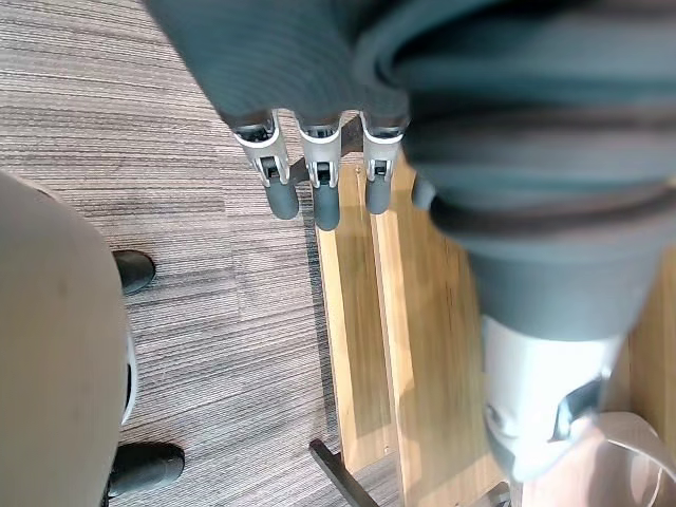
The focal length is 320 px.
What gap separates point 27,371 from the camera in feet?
0.363

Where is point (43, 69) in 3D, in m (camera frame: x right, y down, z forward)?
(-0.407, -0.257, 0.417)

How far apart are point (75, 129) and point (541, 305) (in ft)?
1.936

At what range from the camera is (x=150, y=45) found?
1.562ft

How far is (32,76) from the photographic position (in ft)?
1.349

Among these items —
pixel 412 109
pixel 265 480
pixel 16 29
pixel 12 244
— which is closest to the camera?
pixel 412 109

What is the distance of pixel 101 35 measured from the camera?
17.57 inches

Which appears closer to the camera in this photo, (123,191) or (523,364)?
(523,364)

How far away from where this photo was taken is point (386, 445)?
596 millimetres

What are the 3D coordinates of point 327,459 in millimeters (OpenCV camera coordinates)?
(-37, 367, 586)

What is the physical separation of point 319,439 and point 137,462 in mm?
315

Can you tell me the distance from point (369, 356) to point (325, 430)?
21.2 centimetres

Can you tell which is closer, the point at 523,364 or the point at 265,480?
the point at 523,364

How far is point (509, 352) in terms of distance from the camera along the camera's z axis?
0.067m

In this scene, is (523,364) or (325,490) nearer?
(523,364)

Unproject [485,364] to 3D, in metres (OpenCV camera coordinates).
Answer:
(0.033, 0.025, 0.076)

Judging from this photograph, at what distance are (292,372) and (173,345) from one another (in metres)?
0.215

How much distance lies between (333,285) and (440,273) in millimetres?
210

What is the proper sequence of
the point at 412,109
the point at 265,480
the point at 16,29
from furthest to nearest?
the point at 265,480
the point at 16,29
the point at 412,109

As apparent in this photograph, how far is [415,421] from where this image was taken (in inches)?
15.16

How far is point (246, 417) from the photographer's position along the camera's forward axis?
1.862 feet

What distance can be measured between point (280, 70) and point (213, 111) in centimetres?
54.2

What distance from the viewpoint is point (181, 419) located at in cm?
51.3
